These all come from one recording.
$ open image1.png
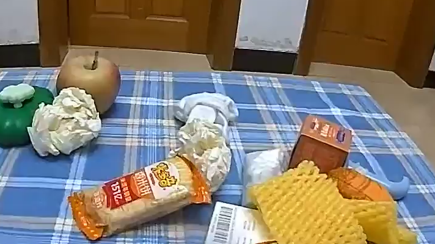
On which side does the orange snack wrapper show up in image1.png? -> Left
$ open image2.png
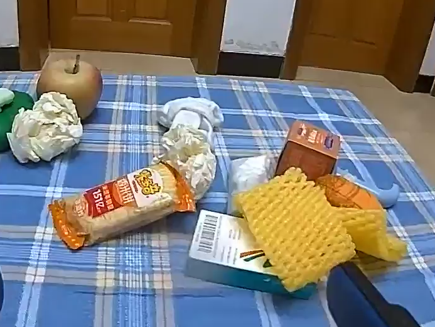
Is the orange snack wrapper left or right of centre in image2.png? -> Left
